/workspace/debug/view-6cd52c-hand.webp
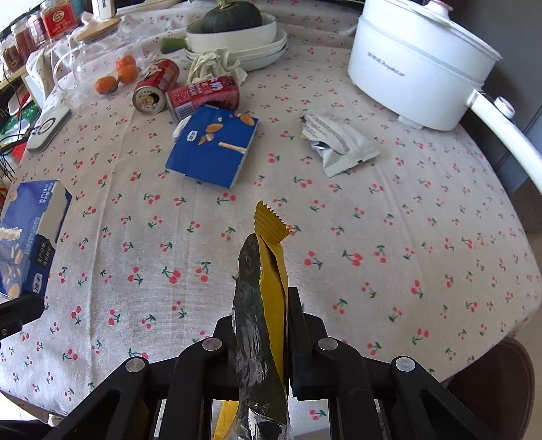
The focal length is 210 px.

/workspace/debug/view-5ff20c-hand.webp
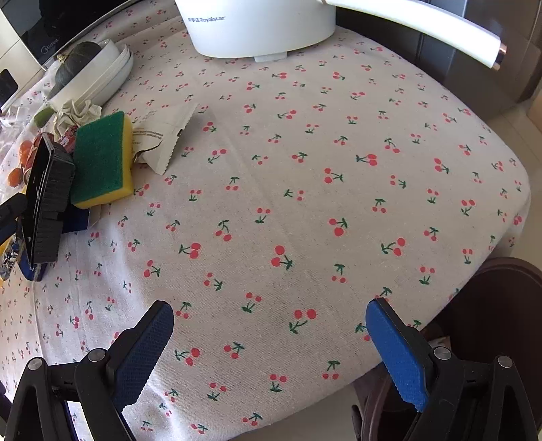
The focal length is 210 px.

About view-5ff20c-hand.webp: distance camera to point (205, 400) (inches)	4.9
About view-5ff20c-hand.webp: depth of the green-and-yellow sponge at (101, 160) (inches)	7.0
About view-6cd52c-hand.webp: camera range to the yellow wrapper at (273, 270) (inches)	3.8
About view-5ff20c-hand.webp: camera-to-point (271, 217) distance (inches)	6.6
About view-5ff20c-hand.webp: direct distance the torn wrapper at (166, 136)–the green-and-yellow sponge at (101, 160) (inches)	2.6
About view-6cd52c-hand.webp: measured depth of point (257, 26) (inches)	10.5
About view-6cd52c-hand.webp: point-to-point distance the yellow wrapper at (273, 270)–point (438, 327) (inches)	6.9
